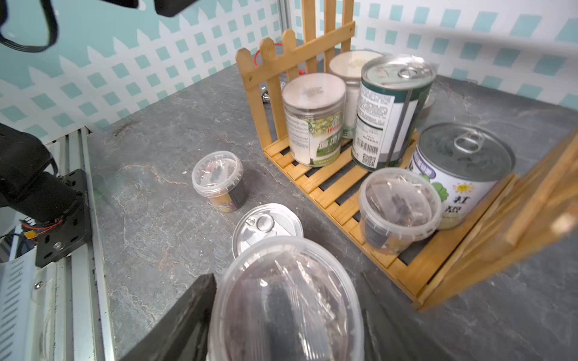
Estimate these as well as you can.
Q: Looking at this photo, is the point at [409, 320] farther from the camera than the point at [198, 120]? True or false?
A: false
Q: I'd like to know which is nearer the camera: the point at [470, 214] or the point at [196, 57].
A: the point at [470, 214]
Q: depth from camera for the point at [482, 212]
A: approximately 23.6 cm
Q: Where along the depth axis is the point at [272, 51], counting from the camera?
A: approximately 27.6 cm
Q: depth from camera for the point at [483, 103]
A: approximately 38.5 cm
